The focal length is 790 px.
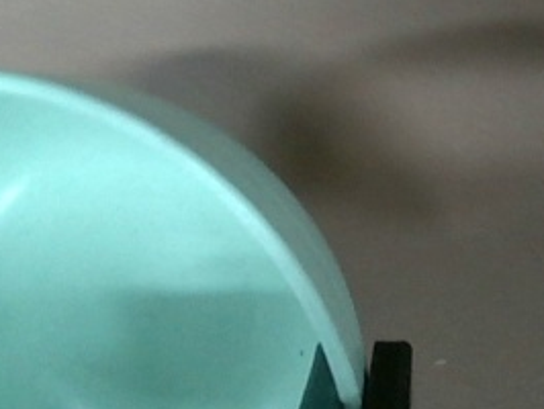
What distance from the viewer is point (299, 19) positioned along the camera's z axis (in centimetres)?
19.5

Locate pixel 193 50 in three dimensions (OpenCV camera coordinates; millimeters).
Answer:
(-21, -41, 215)

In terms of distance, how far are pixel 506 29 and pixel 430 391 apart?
0.101 m

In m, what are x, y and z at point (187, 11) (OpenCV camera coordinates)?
(-0.022, -0.051, 0.212)

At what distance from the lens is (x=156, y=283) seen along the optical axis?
20.6cm

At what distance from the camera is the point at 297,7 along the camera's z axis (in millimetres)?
193

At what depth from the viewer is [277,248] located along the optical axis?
13.7cm

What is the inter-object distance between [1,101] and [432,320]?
11.5cm

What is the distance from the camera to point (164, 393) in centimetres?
21.2

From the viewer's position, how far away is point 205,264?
20.1cm

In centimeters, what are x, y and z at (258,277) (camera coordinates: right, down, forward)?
(-0.2, 1.7, 19.6)

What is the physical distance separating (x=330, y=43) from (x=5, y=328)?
0.341ft

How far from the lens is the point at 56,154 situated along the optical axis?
187mm

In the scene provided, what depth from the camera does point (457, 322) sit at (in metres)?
0.203

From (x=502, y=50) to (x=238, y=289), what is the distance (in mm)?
85

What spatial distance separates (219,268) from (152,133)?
0.067 metres

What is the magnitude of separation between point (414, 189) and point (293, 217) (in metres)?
0.055

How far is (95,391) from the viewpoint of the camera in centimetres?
21.4
